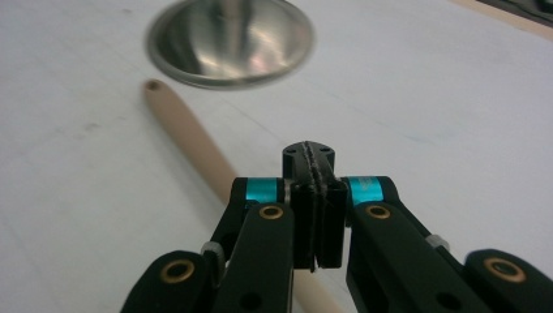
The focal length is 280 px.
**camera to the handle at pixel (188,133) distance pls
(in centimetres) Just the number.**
18.3

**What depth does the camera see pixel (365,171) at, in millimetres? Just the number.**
177

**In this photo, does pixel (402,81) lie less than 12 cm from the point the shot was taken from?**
no

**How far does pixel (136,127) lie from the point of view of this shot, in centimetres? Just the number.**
19.1

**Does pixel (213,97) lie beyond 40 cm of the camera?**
no

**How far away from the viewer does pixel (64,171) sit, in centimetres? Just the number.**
17.0

